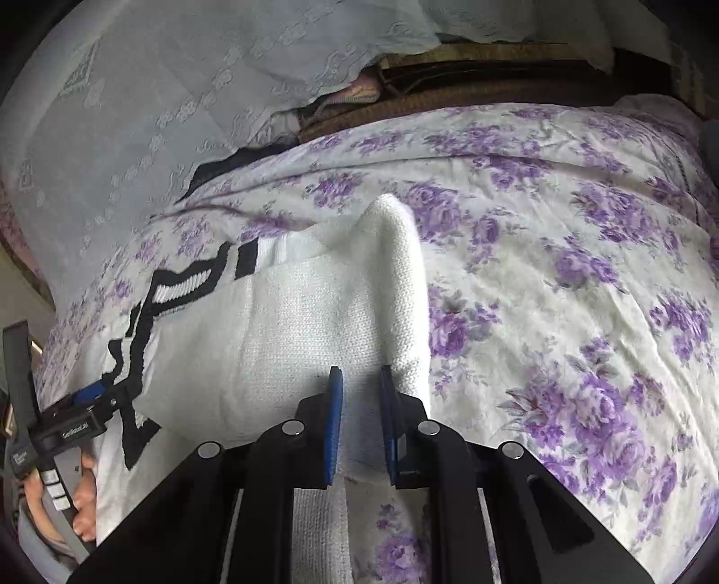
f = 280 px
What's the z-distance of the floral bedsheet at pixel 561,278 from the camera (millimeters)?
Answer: about 114 mm
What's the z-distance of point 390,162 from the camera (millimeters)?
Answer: about 216 mm
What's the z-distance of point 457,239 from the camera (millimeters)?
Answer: about 157 mm
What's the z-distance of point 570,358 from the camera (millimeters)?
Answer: about 91 mm
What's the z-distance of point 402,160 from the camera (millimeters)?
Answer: about 212 mm
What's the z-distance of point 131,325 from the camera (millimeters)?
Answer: about 246 mm
